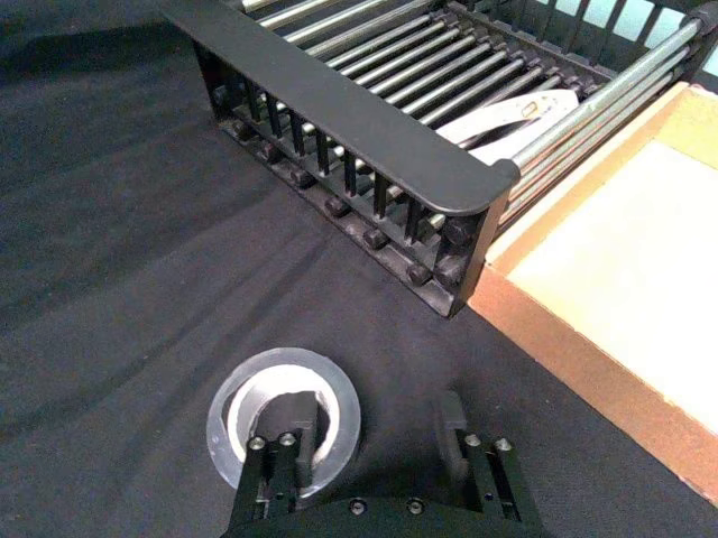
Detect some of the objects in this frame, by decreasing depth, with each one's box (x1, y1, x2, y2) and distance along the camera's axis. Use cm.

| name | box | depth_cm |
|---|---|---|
| white plastic object | [436, 90, 579, 165] | 24.3 |
| cardboard box | [469, 83, 718, 505] | 23.2 |
| black metal rack | [164, 0, 718, 316] | 18.1 |
| clear tape roll | [206, 347, 361, 499] | 17.5 |

